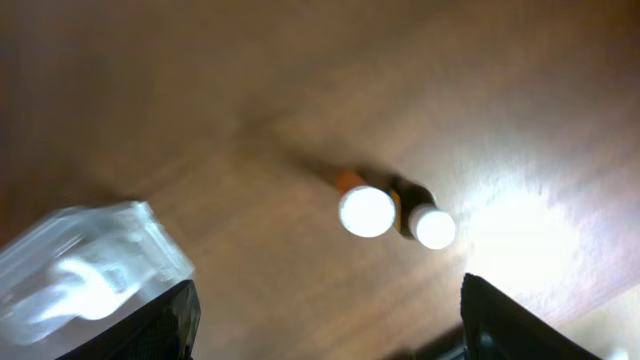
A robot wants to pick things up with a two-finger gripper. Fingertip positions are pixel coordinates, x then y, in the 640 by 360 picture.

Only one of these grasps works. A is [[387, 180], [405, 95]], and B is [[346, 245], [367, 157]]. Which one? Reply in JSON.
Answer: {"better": "B", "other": "finger_hits_object"}

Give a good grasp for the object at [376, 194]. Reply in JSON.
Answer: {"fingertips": [[330, 224], [393, 182]]}

